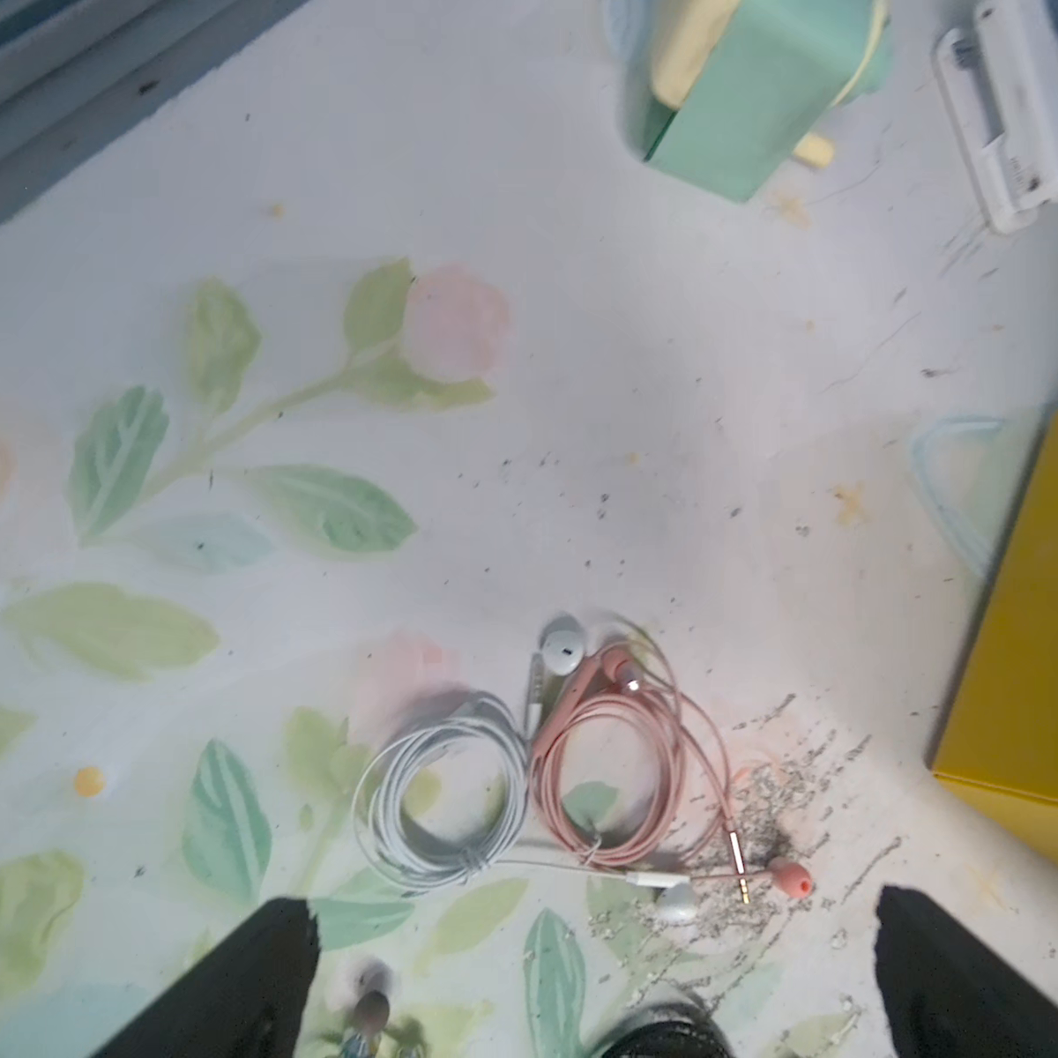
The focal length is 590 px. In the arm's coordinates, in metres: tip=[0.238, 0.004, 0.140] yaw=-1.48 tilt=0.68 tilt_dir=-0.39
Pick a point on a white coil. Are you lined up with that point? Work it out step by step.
White coil: at (442, 796)
Where the gripper would land if lowered vertically: (466, 759)
Gap right in the image ≈ -0.008 m
Gap up in the image ≈ -0.011 m
Image right, in the arm's axes = (cos(yaw), sin(yaw)) = (cos(-1.48), sin(-1.48)) = (0.091, -0.996)
Image up, in the arm's axes = (-sin(yaw), cos(yaw)) = (0.996, 0.091)
Move = gap right * image right + gap up * image up = -0.008 * (0.091, -0.996) + (-0.011) * (0.996, 0.091) = (-0.012, 0.007) m
New position = tip + move = (0.238, 0.004) + (-0.012, 0.007) = (0.226, 0.011) m
Distance to move = sqrt((-0.012)^2 + 0.007^2) = 0.014 m
Lined up (within 0.02 m)? 0.014 < 0.02, so yes
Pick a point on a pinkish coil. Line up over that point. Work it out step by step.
Pinkish coil: at (616, 778)
Where the gripper would land if lowered vertically: (466, 759)
Gap right in the image ≈ 0.058 m
Gap up in the image ≈ -0.010 m
Image right, in the arm's axes = (cos(yaw), sin(yaw)) = (cos(-1.48), sin(-1.48)) = (0.091, -0.996)
Image up, in the arm's axes = (-sin(yaw), cos(yaw)) = (0.996, 0.091)
Move = gap right * image right + gap up * image up = 0.058 * (0.091, -0.996) + (-0.010) * (0.996, 0.091) = (-0.005, -0.059) m
New position = tip + move = (0.238, 0.004) + (-0.005, -0.059) = (0.233, -0.055) m
Distance to move = sqrt((-0.005)^2 + (-0.059)^2) = 0.059 m
Lined up to begin with (within 0.02 m)? 0.059 >= 0.02, so no
